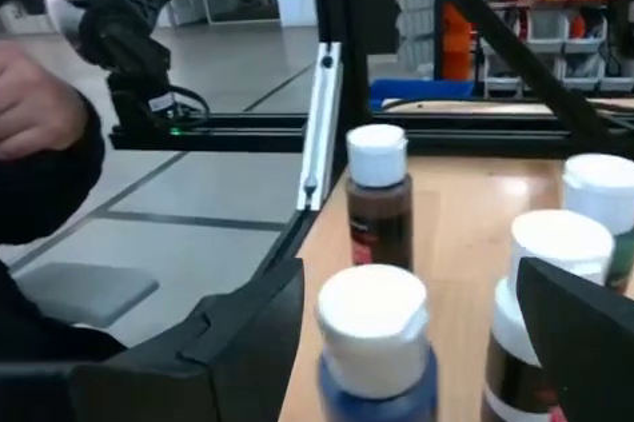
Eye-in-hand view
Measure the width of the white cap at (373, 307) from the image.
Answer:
Maybe 0.024 m.
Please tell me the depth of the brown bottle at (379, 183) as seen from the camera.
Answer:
About 0.202 m.
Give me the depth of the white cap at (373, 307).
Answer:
Roughly 0.104 m from the viewpoint.
